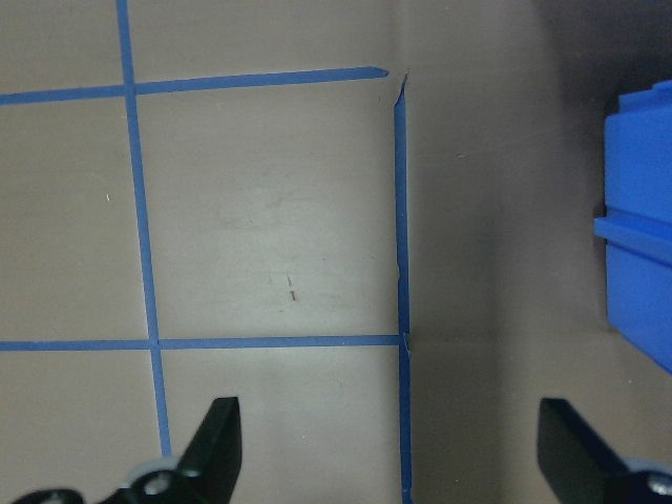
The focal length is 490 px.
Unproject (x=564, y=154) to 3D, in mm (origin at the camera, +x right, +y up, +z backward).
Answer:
(189, 83, -411)

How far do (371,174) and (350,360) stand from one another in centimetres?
17.3

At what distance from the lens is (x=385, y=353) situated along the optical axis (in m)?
0.452

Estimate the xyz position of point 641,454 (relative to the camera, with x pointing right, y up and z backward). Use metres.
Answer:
(0.276, -0.185, -0.444)

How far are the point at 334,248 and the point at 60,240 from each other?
0.264 m

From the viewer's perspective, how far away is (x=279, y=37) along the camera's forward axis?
41.9cm

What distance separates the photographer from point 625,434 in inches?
17.42

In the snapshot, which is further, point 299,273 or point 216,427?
point 299,273

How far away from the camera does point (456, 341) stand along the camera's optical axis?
1.458 ft

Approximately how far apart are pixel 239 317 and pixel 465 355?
21.3cm

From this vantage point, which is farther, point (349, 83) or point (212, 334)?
point (212, 334)

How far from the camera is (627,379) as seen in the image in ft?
1.427

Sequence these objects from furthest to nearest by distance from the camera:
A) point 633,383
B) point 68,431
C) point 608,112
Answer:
1. point 68,431
2. point 633,383
3. point 608,112

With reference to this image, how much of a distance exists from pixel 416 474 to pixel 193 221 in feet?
1.052

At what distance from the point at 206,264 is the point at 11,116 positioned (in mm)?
228

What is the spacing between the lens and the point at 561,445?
0.124m

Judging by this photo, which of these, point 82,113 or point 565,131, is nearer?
point 565,131

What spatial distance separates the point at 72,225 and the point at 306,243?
0.735ft

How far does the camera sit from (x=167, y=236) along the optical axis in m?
0.455

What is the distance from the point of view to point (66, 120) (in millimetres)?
447

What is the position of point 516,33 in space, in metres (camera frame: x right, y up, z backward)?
(0.145, 0.181, -0.401)

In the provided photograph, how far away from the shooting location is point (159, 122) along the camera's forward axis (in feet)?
1.441

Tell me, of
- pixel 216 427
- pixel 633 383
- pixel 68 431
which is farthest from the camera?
pixel 68 431
